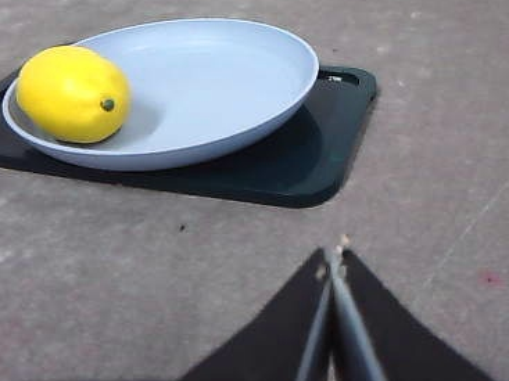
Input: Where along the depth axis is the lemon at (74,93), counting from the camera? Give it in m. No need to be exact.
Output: 0.35
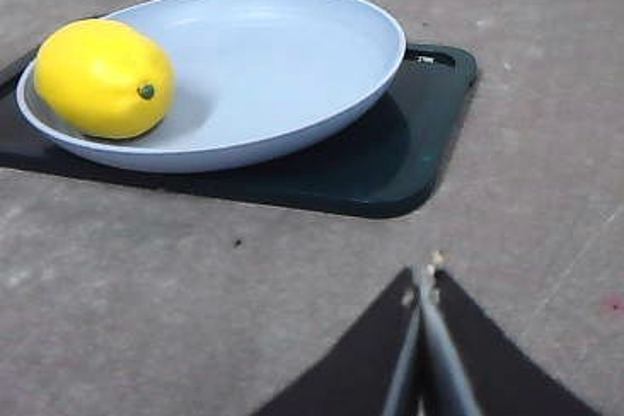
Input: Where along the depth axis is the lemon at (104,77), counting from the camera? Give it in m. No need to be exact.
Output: 0.35
